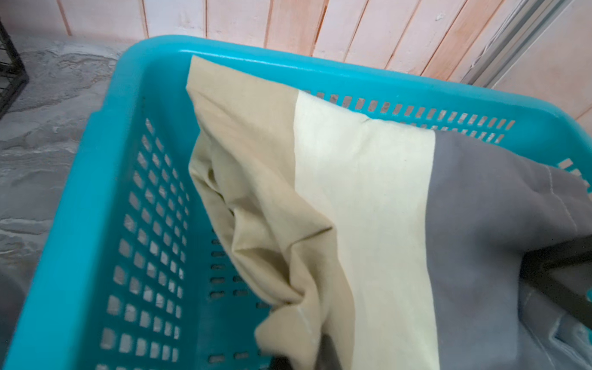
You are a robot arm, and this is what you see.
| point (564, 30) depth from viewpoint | 345mm |
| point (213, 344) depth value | 179mm |
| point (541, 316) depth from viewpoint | 163mm |
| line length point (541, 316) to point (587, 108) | 305mm |
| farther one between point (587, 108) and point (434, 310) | point (587, 108) |
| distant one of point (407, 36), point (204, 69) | point (407, 36) |
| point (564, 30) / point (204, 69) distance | 442mm |
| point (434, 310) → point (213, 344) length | 135mm |
